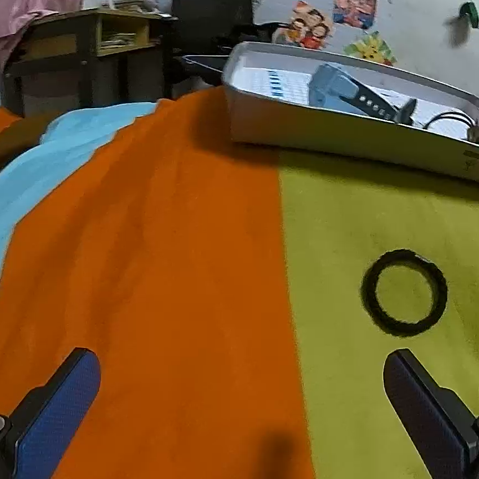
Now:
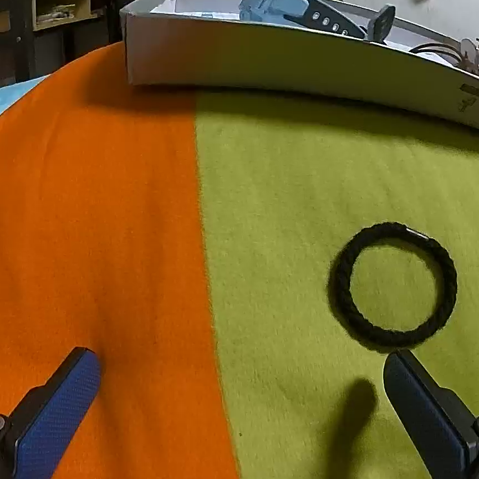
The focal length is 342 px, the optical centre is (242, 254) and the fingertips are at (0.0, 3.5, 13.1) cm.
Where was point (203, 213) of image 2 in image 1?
[284, 237]
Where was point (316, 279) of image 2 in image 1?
[354, 283]
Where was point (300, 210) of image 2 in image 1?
[346, 238]
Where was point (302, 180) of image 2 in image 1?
[350, 218]
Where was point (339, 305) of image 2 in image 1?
[368, 300]
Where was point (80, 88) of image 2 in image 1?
[188, 137]
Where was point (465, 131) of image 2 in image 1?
[471, 184]
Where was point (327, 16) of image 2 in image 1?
[371, 99]
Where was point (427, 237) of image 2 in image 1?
[429, 261]
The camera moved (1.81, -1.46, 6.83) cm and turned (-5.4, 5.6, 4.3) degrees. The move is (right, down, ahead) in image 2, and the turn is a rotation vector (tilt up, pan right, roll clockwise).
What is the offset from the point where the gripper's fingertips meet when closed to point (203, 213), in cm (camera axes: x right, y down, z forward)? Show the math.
Same point in image 1: (284, 237)
Lens distortion: small
Corrected for the turn = (284, 237) rotated by (5.4, -5.6, -4.3) degrees = (248, 203)
Disparity in x = 248 - 203 = 45 px
Pixels from centre = 248 - 242 = 6 px
Depth = (focal length · move right - pixels from centre · move ahead) / disparity = (342 · 1.81 - 6 · 6.83) / 45 = (619.02 - 40.98) / 45 = 578.04 / 45 = 12.8 cm
Right of the camera = (x - centre x) · depth / focal length = (203 - 242) · 12.8 / 342 = -1.5 cm
Down from the camera = (y - centre y) · depth / focal length = (213 - 254) · 12.8 / 342 = -1.5 cm
From the fingertips = (right, down, depth) - fingertips = (-1.5, -1.5, 12.8) - (0.0, 3.5, 13.1) = (-1.5, -5.0, -0.3) cm
Would the fingertips close on that exact spot? no
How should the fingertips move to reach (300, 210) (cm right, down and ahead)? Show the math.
Same point in image 1: (346, 238)
Lens distortion: small
Corrected for the turn = (346, 238) rotated by (5.4, -5.6, -4.3) degrees = (309, 200)
Disparity in y = 200 - 210 = -10 px
Pixels from centre = 200 - 254 = -54 px
Depth = (focal length · move down - pixels from centre · move ahead) / disparity = (342 · (-1.46) - (-54) · 6.83) / (-10) = (-499.32 - (-368.82)) / (-10) = -130.5 / (-10) = 13.1 cm
Right of the camera = (x - centre x) · depth / focal length = (300 - 242) · 13.1 / 342 = 2.2 cm
Down from the camera = (y - centre y) · depth / focal length = (210 - 254) · 13.1 / 342 = -1.7 cm
From the fingertips = (right, down, depth) - fingertips = (2.2, -1.7, 13.1) - (0.0, 3.5, 13.1) = (2.2, -5.2, 0.0) cm
Would the fingertips close on that exact spot? no
